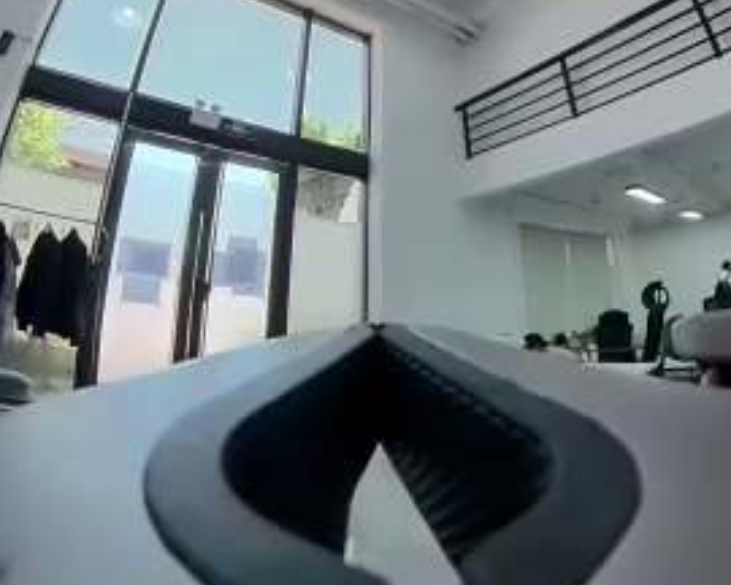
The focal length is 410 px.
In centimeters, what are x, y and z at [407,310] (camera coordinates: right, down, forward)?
(43.6, 19.1, 444.0)

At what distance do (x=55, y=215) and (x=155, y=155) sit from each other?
38.45 inches

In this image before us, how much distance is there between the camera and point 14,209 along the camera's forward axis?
2.509 m

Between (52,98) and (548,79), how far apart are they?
16.119 ft

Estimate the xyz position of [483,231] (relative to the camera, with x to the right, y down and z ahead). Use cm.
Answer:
(152.4, -73.4, 519.9)

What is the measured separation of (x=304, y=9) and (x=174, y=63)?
1.808m

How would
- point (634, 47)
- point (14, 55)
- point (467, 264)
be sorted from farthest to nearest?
point (467, 264) > point (634, 47) > point (14, 55)

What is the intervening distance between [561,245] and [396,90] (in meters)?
3.823

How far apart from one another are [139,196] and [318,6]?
2.955 metres

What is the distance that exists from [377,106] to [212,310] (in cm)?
279.4

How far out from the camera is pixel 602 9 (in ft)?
10.529

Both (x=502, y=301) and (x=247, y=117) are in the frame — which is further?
(x=502, y=301)

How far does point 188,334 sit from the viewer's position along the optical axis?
3496 mm

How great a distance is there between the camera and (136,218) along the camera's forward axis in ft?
10.433

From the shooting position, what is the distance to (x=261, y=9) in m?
3.707

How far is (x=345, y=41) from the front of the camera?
171.16 inches

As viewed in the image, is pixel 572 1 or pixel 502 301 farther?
pixel 502 301

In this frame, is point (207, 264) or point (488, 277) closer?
point (207, 264)

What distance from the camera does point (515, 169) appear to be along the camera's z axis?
4357mm

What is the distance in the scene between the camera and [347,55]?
4.378 metres

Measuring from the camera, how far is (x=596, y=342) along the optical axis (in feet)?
20.398

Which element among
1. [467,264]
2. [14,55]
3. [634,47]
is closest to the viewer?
[14,55]

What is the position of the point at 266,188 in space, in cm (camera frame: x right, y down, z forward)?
(-97.5, -97.3, 386.5)
